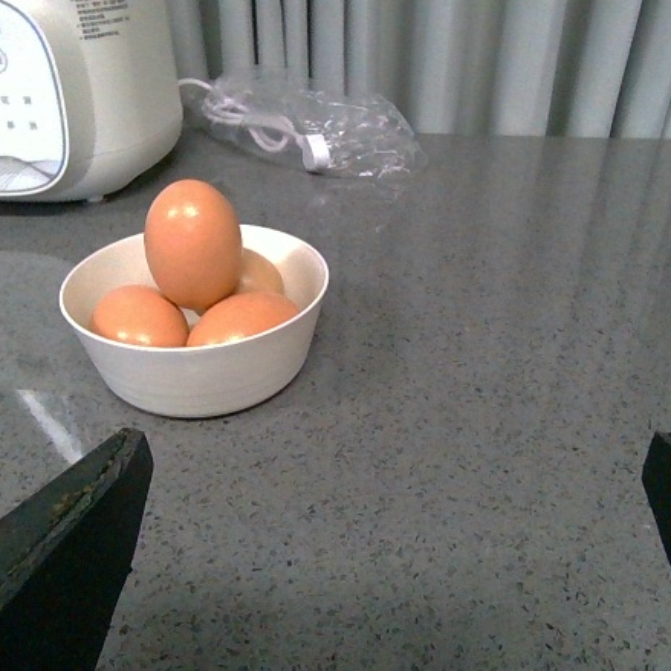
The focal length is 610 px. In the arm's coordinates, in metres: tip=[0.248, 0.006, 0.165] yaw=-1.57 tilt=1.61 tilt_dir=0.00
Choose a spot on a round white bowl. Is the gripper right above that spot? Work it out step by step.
Round white bowl: at (199, 381)
Where the gripper would land: below the image
Offset right in the image ≈ -0.064 m
Offset up in the image ≈ 0.121 m
Image right, in the arm's axes = (cos(yaw), sin(yaw)) = (cos(-1.57), sin(-1.57)) = (0.001, -1.000)
Image up, in the arm's axes = (-sin(yaw), cos(yaw)) = (1.000, 0.001)
Move = offset right × image right + offset up × image up = -0.064 × (0.001, -1.000) + 0.121 × (1.000, 0.001) = (0.121, 0.064) m
Target = tip + move = (0.248, 0.006) + (0.121, 0.064) = (0.369, 0.070) m
Length of the move = √(0.121² + 0.064²) = 0.137 m
Lined up (within 0.02 m)? 0.137 ≥ 0.02, so no
